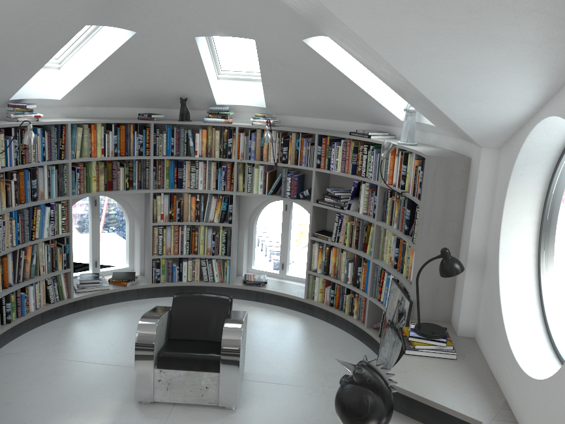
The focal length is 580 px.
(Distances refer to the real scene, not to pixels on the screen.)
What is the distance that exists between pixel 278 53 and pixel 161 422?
11.1 ft

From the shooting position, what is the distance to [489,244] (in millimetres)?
4308

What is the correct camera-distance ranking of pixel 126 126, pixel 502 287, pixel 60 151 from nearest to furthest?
1. pixel 502 287
2. pixel 60 151
3. pixel 126 126

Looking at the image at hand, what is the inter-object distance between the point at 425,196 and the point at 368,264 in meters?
1.40

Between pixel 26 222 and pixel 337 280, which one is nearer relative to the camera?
pixel 26 222

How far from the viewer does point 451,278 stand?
4738 millimetres

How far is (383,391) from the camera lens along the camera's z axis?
3.23 m

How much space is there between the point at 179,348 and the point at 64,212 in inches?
84.7

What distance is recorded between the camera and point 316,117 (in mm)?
6442

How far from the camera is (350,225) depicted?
6001mm

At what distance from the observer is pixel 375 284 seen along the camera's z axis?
18.8 ft

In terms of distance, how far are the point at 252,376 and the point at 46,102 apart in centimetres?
338

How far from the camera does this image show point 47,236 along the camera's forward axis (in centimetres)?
578

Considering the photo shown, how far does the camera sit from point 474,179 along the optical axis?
437cm

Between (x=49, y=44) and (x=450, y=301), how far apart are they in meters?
3.89

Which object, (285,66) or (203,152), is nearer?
(285,66)

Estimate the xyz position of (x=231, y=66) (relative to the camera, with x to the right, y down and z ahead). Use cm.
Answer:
(-171, -485, 1918)

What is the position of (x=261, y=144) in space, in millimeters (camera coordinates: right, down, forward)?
(-237, -755, 6444)

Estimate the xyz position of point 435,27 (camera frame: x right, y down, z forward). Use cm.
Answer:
(69, -84, 262)

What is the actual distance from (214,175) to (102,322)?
2.00 metres

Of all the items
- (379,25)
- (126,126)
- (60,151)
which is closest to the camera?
(379,25)

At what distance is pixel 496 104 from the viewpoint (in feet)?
11.2

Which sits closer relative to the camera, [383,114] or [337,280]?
[383,114]
